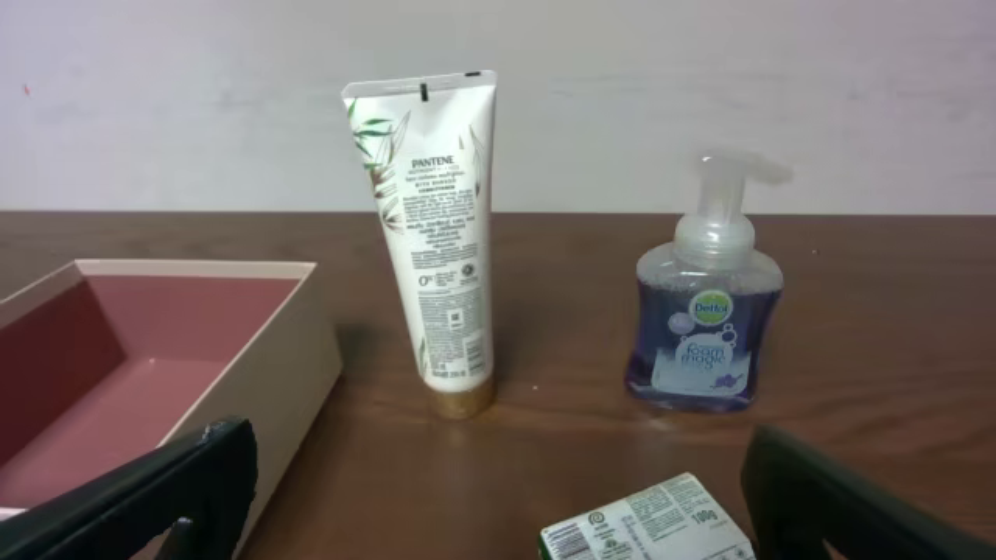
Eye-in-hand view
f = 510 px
- Seen from the wrist camera, if the gripper carried a box over to the bottle at pixel 707,279, which way would the gripper move, left or right?
- right
- Reading this photo right to left, which comes first, the bottle at pixel 707,279 or the white Pantene tube?
- the bottle
- If a waterline drawn on the image rose steadily from its bottom edge, which of the white Pantene tube or the bottle at pixel 707,279 would it reach last?
- the white Pantene tube
